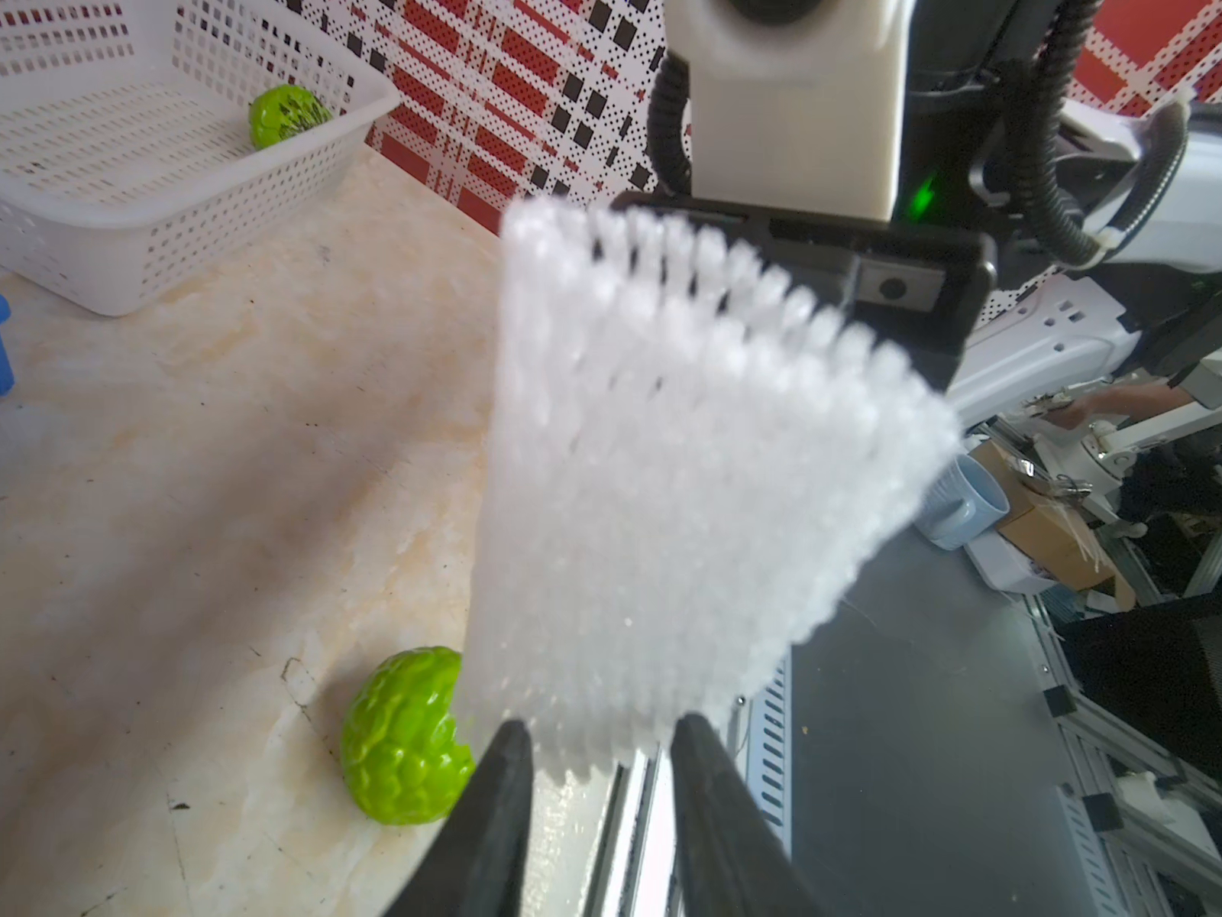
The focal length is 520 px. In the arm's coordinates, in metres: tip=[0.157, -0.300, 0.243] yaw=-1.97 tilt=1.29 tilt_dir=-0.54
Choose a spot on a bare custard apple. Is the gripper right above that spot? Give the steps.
Bare custard apple: pixel (405, 734)
Going straight down, the gripper lands at: (601, 744)
Gap right in the picture ≈ -0.017 m
Gap up in the picture ≈ 0.049 m
Picture right, in the arm's axes = (cos(yaw), sin(yaw)) = (cos(-1.97), sin(-1.97)) = (-0.389, -0.921)
Picture up, in the arm's axes = (-sin(yaw), cos(yaw)) = (0.921, -0.389)
Move = gap right × picture right + gap up × picture up = -0.017 × (-0.389, -0.921) + 0.049 × (0.921, -0.389) = (0.052, -0.003) m
Target = tip + move = (0.157, -0.300) + (0.052, -0.003) = (0.209, -0.303) m
Length of the move = √(0.052² + (-0.003)²) = 0.052 m
Lined up (within 0.02 m)? 0.052 ≥ 0.02, so no
